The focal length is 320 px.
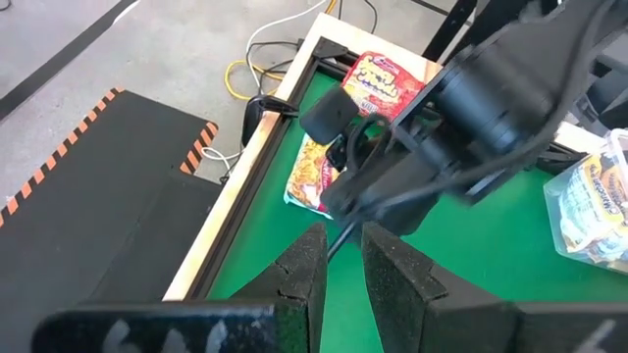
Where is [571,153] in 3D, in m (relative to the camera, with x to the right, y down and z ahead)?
(0.499, -0.052, 0.617)

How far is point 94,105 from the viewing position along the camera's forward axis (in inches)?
53.51

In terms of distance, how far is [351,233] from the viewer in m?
0.260

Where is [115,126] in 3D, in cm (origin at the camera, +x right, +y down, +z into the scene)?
(-84.3, -22.5, 132.0)

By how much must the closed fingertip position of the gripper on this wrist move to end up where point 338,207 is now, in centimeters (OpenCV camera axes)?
(0.6, 0.2, 13.5)

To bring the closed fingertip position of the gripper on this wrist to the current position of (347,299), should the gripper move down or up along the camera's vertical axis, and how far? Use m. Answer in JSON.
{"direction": "down", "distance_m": 0.135}

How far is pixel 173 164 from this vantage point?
1.296 metres

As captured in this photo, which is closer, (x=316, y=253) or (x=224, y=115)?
(x=316, y=253)

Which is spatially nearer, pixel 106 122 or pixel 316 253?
pixel 316 253

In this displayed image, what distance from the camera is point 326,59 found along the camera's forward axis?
23.45 inches

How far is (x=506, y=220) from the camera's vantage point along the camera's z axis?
0.537 m

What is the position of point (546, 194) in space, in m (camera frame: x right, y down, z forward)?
(0.414, 0.027, 0.569)

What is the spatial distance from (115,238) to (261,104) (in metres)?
0.929

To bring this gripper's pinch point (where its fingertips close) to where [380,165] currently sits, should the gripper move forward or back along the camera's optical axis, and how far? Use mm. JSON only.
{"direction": "forward", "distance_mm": 114}

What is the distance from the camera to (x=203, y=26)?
1.739m

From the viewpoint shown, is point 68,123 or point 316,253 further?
point 68,123

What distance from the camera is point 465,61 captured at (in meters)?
0.201

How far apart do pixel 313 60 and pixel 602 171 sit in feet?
1.639

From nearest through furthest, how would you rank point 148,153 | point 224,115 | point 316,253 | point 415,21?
point 316,253 < point 148,153 < point 224,115 < point 415,21

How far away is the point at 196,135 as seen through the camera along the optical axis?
138.9cm

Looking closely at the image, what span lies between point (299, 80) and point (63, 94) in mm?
1346

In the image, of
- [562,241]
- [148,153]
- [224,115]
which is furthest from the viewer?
[224,115]

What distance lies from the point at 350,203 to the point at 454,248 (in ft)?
1.083

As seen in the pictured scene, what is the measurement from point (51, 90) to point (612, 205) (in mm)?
1855

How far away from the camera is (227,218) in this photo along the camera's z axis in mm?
406

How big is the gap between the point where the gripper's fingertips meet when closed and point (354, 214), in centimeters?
12.5

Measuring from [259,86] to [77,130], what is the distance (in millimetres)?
814
